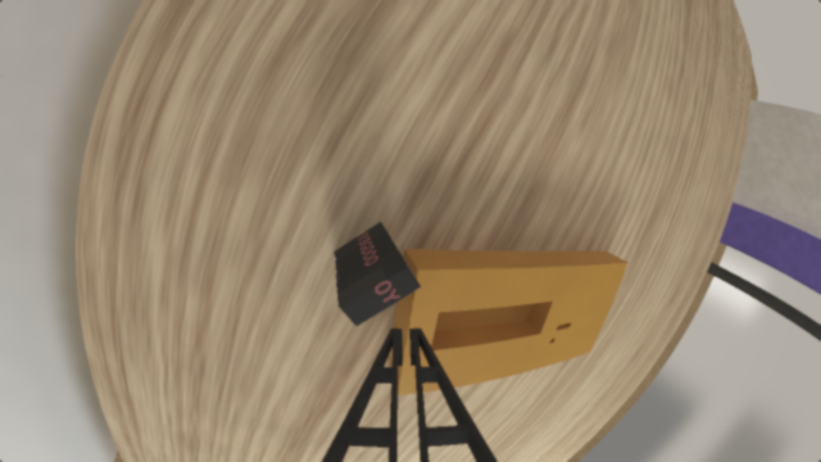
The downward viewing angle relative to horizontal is 65°.
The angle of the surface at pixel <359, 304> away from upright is 88°.
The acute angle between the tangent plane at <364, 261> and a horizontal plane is 90°.
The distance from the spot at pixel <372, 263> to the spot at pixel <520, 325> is 15 cm.
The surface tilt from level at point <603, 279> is 0°.
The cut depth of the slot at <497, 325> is 2 cm.
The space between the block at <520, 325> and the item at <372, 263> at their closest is 1 cm.
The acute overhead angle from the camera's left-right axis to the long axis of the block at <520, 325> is 8°.
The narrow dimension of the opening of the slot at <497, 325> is 3 cm.
